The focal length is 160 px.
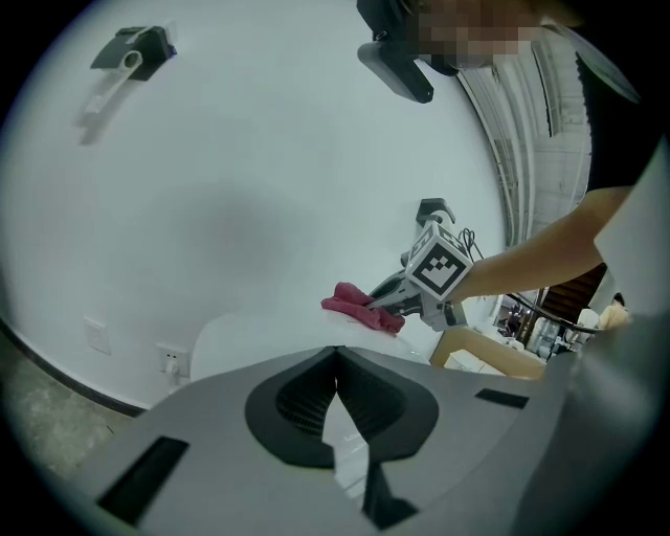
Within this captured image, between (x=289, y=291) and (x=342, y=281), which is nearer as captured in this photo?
(x=289, y=291)

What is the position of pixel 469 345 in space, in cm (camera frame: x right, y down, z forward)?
(96.1, 54.8, 84.5)

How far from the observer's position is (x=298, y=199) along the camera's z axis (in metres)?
0.356

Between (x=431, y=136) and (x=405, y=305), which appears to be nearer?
(x=405, y=305)

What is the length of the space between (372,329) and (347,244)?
0.259 m

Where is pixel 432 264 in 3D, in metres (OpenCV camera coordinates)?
(0.124, -0.005, 0.178)

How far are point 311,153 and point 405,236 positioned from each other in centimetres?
42.8

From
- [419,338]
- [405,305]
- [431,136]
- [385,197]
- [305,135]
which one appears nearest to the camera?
[405,305]

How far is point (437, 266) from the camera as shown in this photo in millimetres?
177

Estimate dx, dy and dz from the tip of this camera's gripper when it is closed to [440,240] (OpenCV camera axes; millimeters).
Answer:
(120, -87, 57)

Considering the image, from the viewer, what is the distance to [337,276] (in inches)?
17.84

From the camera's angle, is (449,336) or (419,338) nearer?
(419,338)

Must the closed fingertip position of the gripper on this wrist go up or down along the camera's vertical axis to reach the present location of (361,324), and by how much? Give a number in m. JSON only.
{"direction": "down", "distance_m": 0.042}

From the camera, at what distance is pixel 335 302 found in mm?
290

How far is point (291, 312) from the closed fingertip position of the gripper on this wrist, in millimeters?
327

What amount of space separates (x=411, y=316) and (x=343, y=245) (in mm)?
536

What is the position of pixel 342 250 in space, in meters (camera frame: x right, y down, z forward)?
(0.028, -0.050, 0.444)

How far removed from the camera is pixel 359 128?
38.2 centimetres

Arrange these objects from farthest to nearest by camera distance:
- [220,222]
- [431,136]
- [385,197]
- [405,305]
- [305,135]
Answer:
[431,136]
[385,197]
[305,135]
[220,222]
[405,305]

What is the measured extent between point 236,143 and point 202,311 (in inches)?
15.02

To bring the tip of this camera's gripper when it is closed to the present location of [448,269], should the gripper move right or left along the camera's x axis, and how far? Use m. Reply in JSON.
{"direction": "right", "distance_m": 0.136}

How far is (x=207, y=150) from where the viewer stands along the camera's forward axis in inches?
9.18

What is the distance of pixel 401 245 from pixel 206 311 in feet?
2.072

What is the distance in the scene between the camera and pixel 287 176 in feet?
1.083

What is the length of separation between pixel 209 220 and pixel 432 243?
1.300 ft

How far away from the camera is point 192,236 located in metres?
0.262

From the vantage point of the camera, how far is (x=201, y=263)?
0.926 feet
